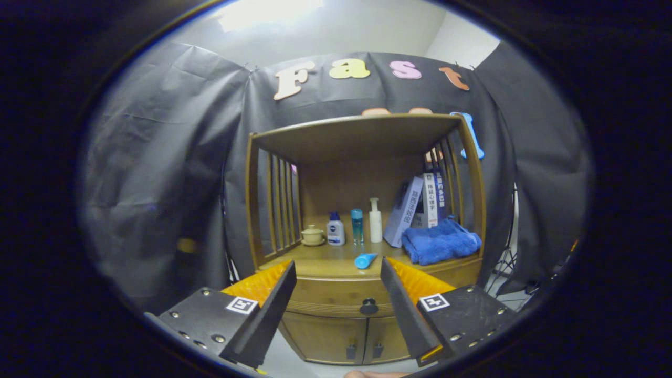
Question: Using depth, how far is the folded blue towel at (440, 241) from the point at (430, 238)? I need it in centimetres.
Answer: 3

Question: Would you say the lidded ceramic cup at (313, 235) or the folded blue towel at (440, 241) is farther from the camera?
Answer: lidded ceramic cup

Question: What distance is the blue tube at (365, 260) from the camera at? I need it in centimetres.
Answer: 37

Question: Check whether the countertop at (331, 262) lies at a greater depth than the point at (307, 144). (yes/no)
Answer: No.

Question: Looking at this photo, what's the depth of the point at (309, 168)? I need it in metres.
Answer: 0.73

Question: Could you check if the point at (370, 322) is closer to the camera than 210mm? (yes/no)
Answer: No.

